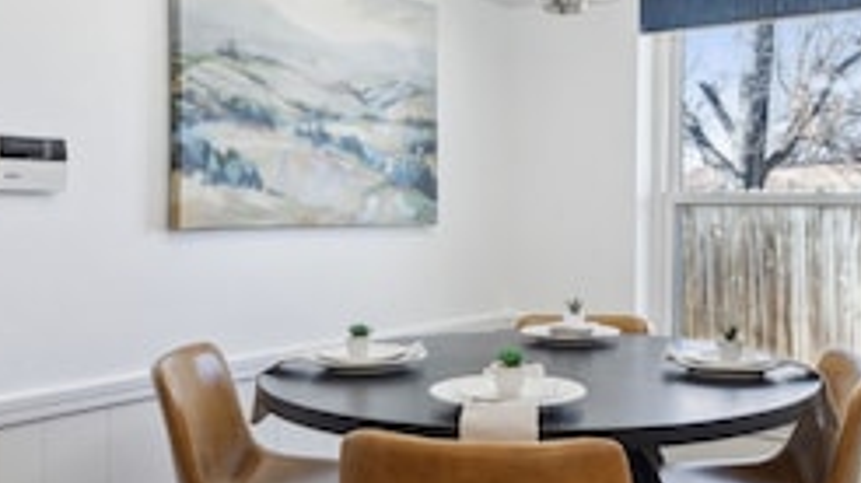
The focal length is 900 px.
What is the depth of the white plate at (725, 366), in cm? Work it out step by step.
Endpoints: (667, 362), (784, 364)
Actual size ≈ 25.9 cm
Size in the image = √((784 - 667)² + (364 - 362)²) = 117 px
Distance = focal length · actual size / size in the image = 900 · 25.9 / 117 = 199.2 cm
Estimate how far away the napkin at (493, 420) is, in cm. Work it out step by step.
Endpoints: (458, 421), (539, 421)
Actual size ≈ 13.7 cm
Size in the image = 539 - 458 = 81 px
Distance = focal length · actual size / size in the image = 900 · 13.7 / 81 = 152.2 cm
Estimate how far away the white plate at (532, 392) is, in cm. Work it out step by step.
Endpoints: (429, 390), (586, 392)
Actual size ≈ 31.0 cm
Size in the image = √((586 - 429)² + (392 - 390)²) = 157 px
Distance = focal length · actual size / size in the image = 900 · 31.0 / 157 = 177.7 cm
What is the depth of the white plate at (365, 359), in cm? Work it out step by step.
Endpoints: (316, 358), (427, 354)
Actual size ≈ 25.9 cm
Size in the image = √((427 - 316)² + (358 - 354)²) = 111 px
Distance = focal length · actual size / size in the image = 900 · 25.9 / 111 = 210.0 cm
